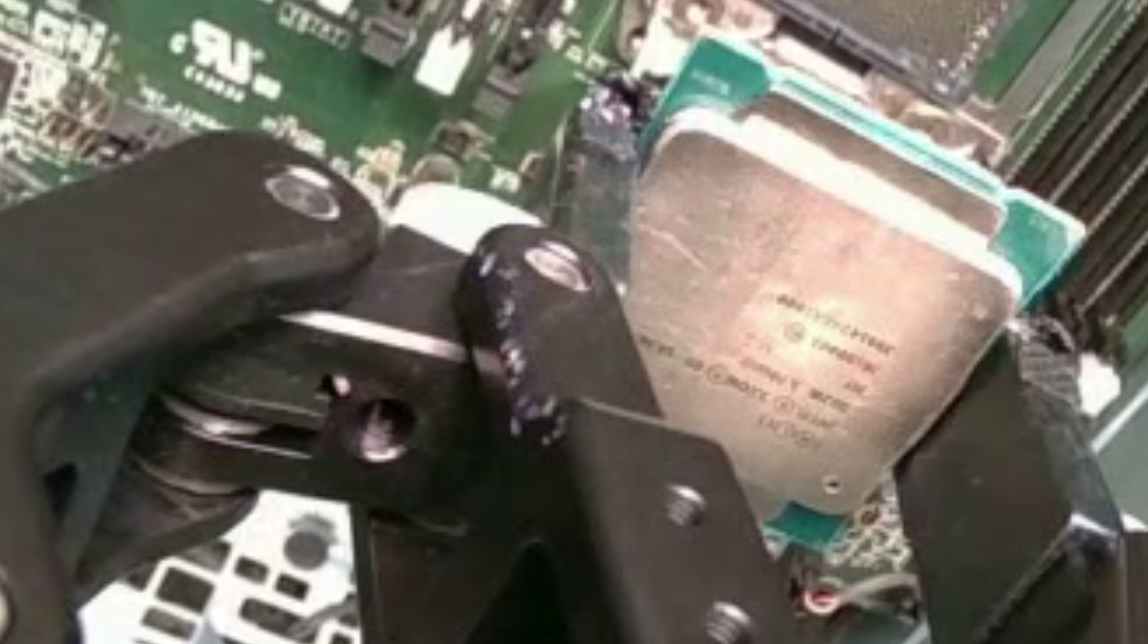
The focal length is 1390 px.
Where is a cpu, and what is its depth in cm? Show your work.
Location: (820, 313)
Edge pixels: (631, 205), (955, 394)
Apparent size = √((955 − 631)² + (394 − 205)²) = 375 px
Real size ≈ 4.2 cm
Depth = focal length × real size / apparent size = 1390 × 4.2 / 375 = 15.6 cm
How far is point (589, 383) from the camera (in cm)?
10.0
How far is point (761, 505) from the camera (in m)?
0.16
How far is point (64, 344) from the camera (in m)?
0.08
